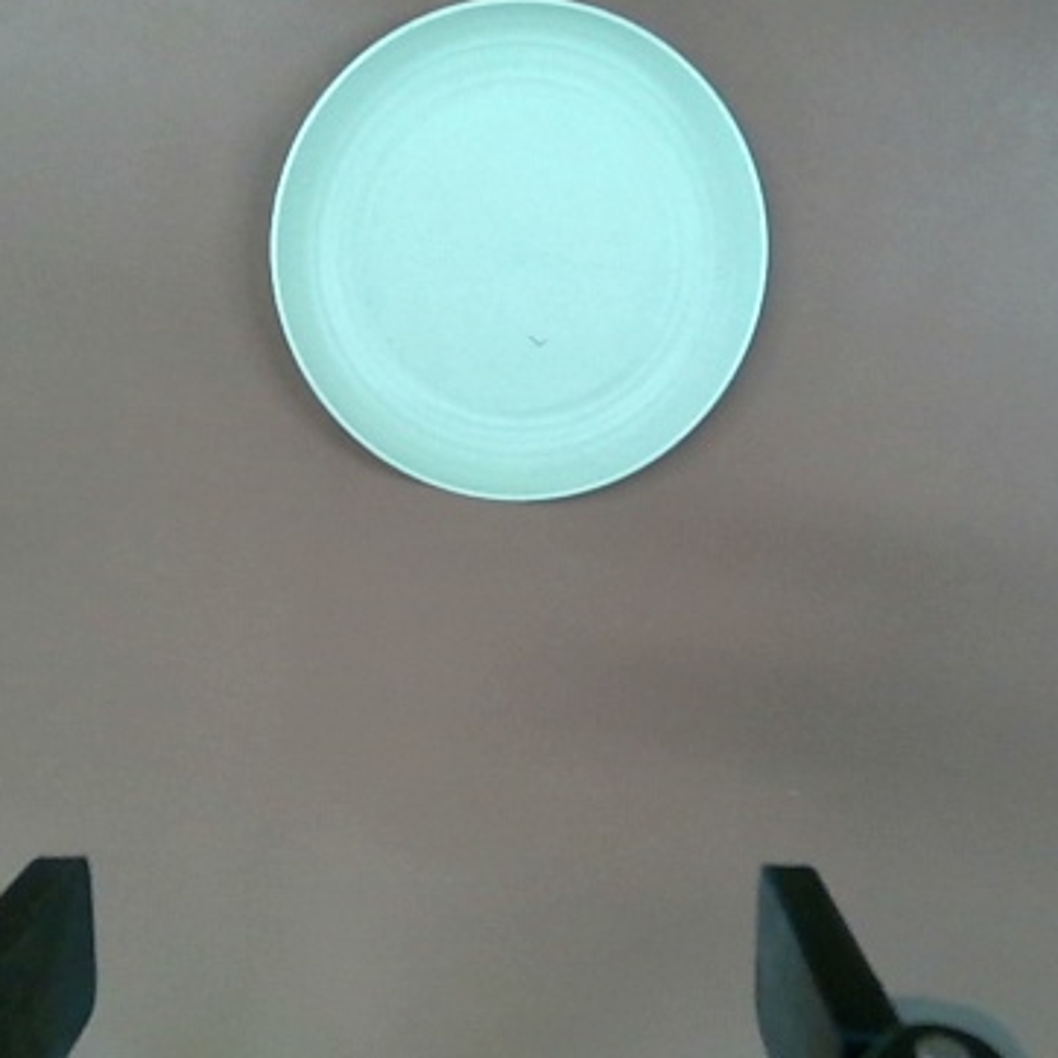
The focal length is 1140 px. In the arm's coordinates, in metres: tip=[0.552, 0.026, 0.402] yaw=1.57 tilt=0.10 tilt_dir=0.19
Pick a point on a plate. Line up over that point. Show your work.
Plate: at (518, 246)
Going straight down, the gripper lands at: (463, 430)
Error right in the picture ≈ 0.027 m
Error up in the picture ≈ 0.086 m
Picture right, in the arm's axes = (cos(yaw), sin(yaw)) = (cos(1.57), sin(1.57)) = (0.001, 1.000)
Picture up, in the arm's axes = (-sin(yaw), cos(yaw)) = (-1.000, 0.001)
Move = error right × picture right + error up × picture up = 0.027 × (0.001, 1.000) + 0.086 × (-1.000, 0.001) = (-0.086, 0.027) m
Target = tip + move = (0.552, 0.026) + (-0.086, 0.027) = (0.466, 0.053) m
Length of the move = √((-0.086)² + 0.027²) = 0.090 m
Already lined up (within 0.02 m)? 0.090 ≥ 0.02, so no
